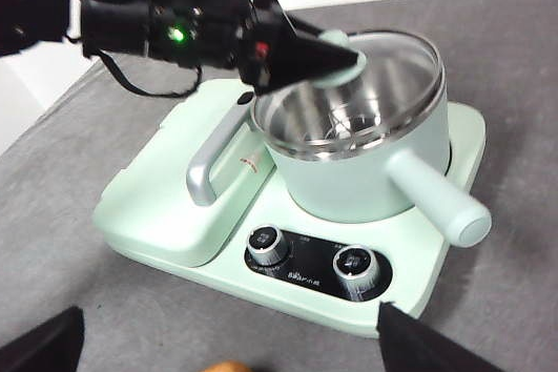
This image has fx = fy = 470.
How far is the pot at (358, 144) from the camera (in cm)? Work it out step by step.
True size ~ 13.6 cm
Edges: (285, 179), (447, 129)
Size in pixels = sqrt((447 - 285)**2 + (179 - 129)**2) = 170 px
Distance from the camera = focal length * true size / size in pixels = 470 * 13.6 / 170 = 37.6 cm
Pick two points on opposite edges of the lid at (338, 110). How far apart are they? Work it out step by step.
True size ~ 14.1 cm
Edges: (279, 150), (434, 48)
Size in pixels = sqrt((434 - 279)**2 + (150 - 48)**2) = 186 px
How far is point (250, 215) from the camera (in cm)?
46.9
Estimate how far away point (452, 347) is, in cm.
9.7
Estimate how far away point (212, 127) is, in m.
0.535
